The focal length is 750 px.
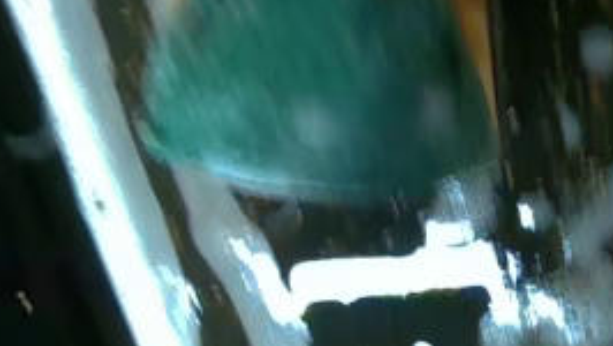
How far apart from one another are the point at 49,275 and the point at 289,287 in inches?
2.10

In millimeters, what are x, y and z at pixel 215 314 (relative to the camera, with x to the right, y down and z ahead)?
(-20, 31, 161)

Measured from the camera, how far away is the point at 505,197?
0.14 m

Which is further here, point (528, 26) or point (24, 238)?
point (24, 238)

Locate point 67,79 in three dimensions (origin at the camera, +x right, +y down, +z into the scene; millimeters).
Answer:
(-46, -18, 143)

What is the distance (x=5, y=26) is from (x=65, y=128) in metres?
0.02

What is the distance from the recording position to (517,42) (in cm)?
12.5

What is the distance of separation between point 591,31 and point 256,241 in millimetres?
74

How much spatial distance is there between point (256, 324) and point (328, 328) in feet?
0.05

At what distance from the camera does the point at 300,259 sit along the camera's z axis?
0.498 feet

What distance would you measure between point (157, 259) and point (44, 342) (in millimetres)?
38

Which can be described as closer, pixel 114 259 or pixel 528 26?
pixel 528 26

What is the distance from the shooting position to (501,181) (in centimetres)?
13.7

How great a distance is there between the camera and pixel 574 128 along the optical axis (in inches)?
5.12

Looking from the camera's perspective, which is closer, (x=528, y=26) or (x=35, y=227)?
(x=528, y=26)

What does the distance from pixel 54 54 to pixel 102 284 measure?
0.05 m

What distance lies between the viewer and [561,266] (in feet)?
0.47

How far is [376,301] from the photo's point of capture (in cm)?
15.3

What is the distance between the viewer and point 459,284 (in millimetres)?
148

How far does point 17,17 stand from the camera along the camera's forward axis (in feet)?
0.46

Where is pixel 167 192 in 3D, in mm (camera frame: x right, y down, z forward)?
(-28, 4, 151)
